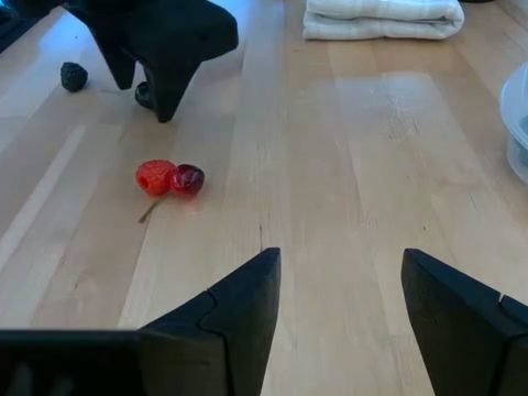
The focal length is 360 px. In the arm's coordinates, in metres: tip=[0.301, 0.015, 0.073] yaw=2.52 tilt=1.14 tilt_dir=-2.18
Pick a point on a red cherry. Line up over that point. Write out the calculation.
Red cherry: pixel (189, 180)
Where the gripper would land: (339, 366)
Offset right in the image ≈ -0.093 m
Offset up in the image ≈ 0.112 m
Image right, in the arm's axes = (cos(yaw), sin(yaw)) = (cos(2.52), sin(2.52)) = (-0.813, 0.582)
Image up, in the arm's axes = (-sin(yaw), cos(yaw)) = (-0.582, -0.813)
Move = offset right × image right + offset up × image up = -0.093 × (-0.813, 0.582) + 0.112 × (-0.582, -0.813) = (0.010, -0.145) m
Target = tip + move = (0.301, 0.015) + (0.010, -0.145) = (0.311, -0.130) m
Distance to move = √(0.010² + (-0.145)²) = 0.145 m
Already lined up (within 0.02 m)? 0.145 ≥ 0.02, so no
